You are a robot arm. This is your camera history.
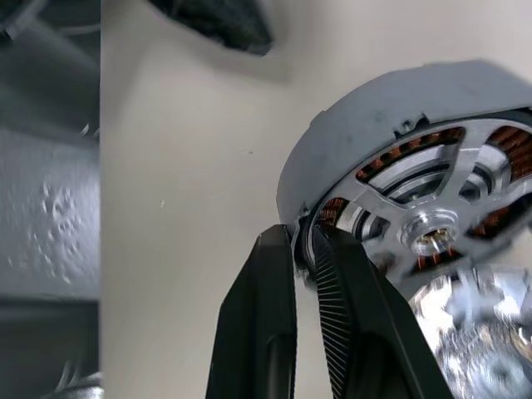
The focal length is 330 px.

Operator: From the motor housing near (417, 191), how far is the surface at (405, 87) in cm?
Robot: That's roughly 2.9 centimeters.
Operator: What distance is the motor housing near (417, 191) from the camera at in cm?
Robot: Looks like 9.3 centimeters.
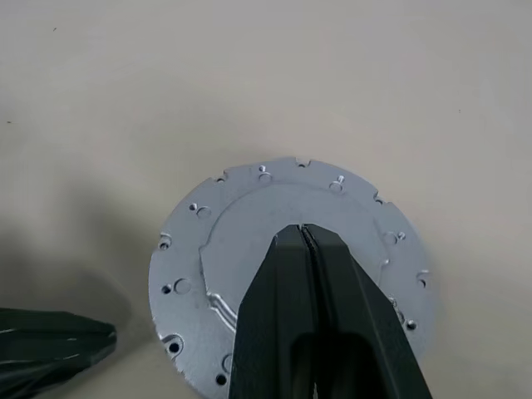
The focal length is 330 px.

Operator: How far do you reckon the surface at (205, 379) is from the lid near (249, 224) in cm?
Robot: My estimate is 4.6 centimeters.
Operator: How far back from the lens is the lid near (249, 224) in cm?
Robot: It's roughly 10.6 centimeters from the lens.
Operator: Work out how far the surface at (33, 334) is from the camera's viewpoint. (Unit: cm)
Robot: The camera is 8.6 centimeters from the surface at (33, 334).
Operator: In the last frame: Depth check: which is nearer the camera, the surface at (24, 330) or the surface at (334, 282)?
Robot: It looks like the surface at (334, 282) is nearer.
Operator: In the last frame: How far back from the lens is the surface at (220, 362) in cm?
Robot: Estimated at 8.4 centimeters.
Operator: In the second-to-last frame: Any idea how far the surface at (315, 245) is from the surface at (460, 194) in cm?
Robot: That's roughly 4.8 centimeters.
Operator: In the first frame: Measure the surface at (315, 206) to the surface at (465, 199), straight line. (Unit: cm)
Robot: Just about 4.8 centimeters.
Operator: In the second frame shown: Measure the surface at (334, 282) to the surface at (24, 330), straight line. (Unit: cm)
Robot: It comes to 8.2 centimeters.
